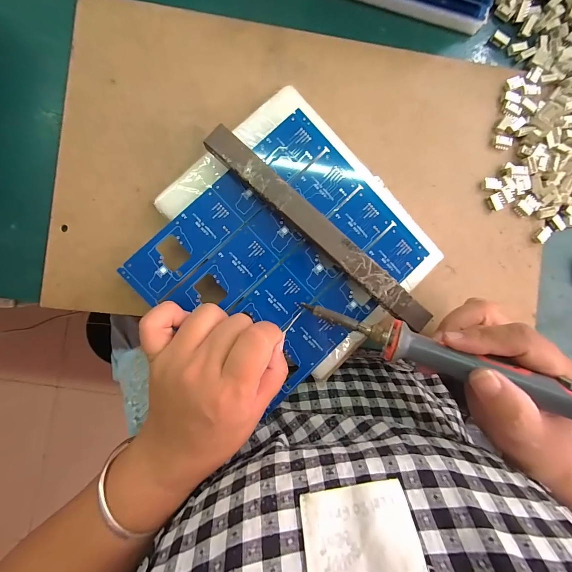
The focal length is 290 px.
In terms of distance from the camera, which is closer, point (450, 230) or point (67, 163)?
point (67, 163)

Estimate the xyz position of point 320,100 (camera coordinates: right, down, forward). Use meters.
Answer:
(0.031, -0.167, 0.252)

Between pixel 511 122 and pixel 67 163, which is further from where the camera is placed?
pixel 511 122

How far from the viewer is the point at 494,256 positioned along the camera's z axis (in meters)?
0.277

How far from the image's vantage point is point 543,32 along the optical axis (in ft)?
0.865

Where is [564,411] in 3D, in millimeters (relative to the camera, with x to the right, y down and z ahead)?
(154, 69, 166)

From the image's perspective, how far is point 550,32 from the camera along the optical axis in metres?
0.262

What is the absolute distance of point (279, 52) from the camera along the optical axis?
0.245m

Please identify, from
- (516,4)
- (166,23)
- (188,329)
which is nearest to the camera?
(188,329)

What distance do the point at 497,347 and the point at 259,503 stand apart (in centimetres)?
16.4

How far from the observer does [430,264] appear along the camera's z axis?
25.9cm

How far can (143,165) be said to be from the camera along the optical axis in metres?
0.242

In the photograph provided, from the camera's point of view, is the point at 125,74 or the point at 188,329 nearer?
the point at 188,329

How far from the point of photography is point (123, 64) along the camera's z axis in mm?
234

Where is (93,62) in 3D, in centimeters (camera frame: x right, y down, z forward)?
(-15.9, -18.6, 23.1)

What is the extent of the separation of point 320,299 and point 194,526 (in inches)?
6.40

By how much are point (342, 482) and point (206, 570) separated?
0.261 feet

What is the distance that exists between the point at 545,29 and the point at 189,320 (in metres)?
0.412

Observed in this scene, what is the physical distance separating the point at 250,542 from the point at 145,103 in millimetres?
312

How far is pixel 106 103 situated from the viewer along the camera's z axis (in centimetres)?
23.5

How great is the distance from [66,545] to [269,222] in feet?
0.864

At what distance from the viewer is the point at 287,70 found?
0.248 meters

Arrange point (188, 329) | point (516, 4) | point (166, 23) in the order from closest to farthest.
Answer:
point (188, 329) → point (166, 23) → point (516, 4)
